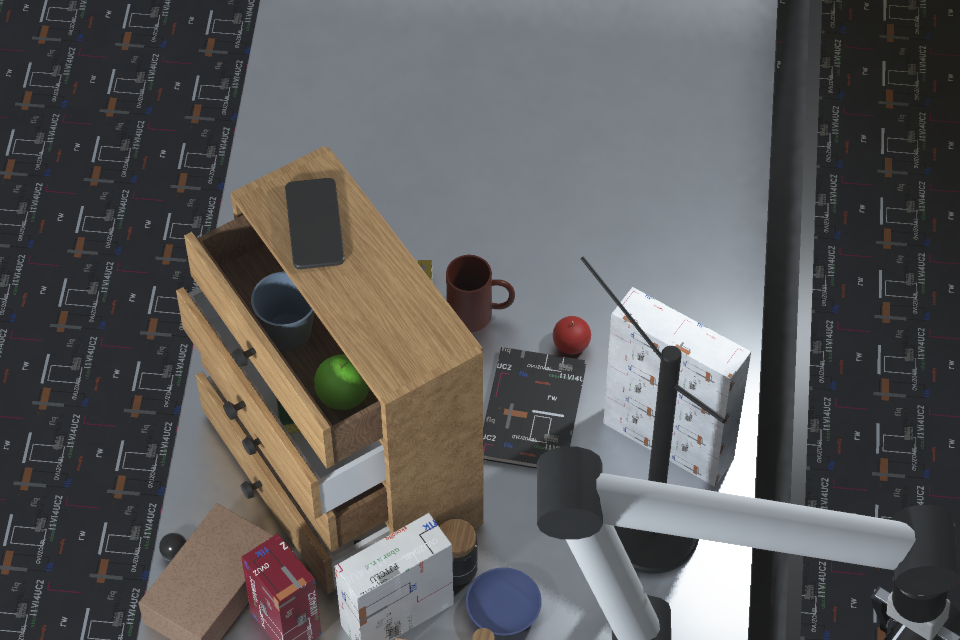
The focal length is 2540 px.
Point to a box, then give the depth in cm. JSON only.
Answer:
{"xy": [700, 375], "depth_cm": 362.2}

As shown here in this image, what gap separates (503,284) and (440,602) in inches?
20.83

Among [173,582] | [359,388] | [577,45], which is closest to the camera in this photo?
[359,388]

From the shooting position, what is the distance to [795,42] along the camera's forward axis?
14.160 ft

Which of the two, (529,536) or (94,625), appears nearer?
(529,536)

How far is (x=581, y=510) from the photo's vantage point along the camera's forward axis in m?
3.10

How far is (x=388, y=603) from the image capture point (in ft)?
11.80

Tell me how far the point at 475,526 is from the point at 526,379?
26.6 cm

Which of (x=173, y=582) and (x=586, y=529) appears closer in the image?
(x=586, y=529)

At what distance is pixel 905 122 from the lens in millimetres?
5301

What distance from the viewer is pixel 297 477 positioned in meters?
3.50

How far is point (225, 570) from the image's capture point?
145.07 inches

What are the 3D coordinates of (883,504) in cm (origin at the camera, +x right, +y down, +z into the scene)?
(76.3, 34.9, 479.9)

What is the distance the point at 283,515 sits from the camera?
373.6 cm

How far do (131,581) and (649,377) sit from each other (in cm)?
140.3

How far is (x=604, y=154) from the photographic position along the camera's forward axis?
418.3 cm

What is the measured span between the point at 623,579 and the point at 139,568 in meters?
1.66

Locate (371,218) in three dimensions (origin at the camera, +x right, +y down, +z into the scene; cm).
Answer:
(-15.1, -14.1, 352.8)
